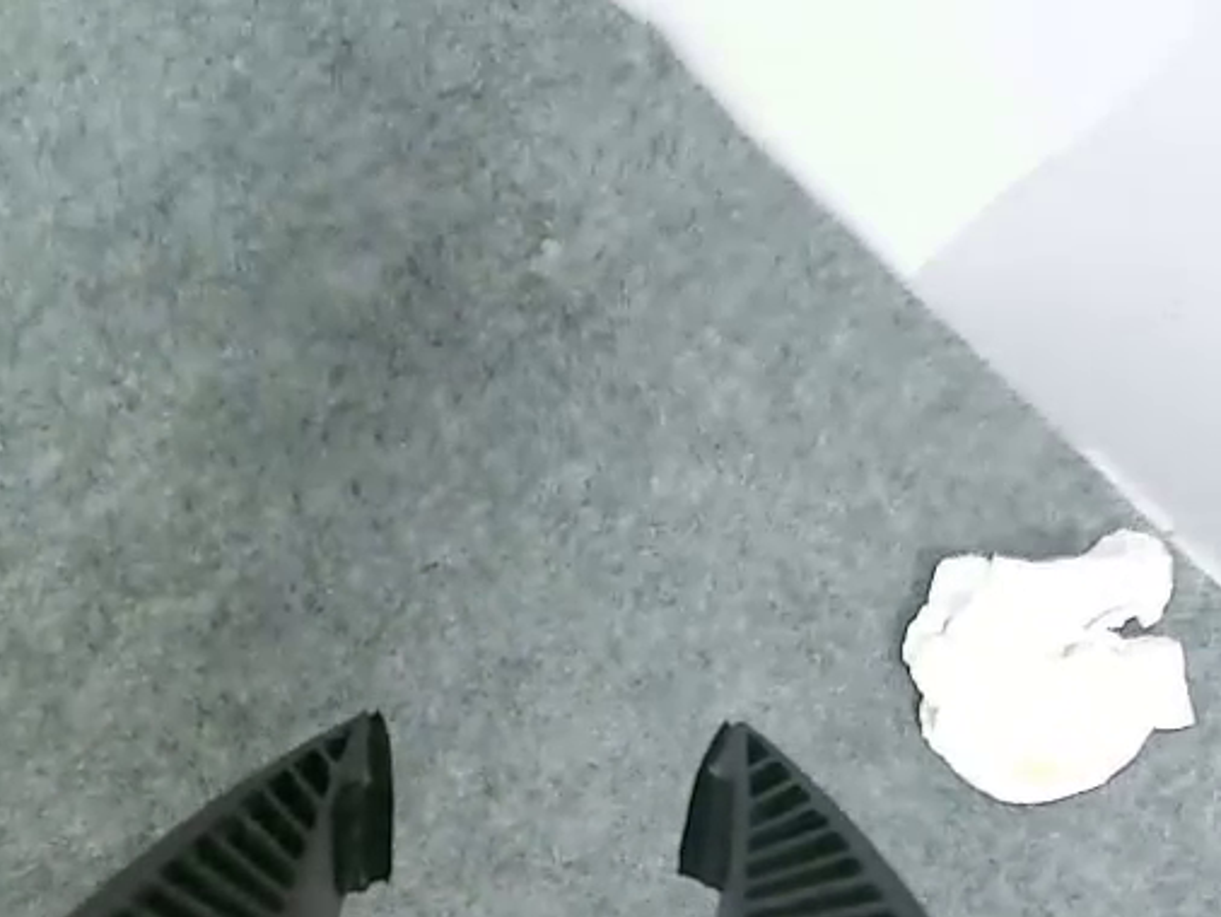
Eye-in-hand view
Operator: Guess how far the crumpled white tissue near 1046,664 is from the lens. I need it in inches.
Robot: 11.5
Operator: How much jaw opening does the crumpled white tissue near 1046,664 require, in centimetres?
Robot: 7.4
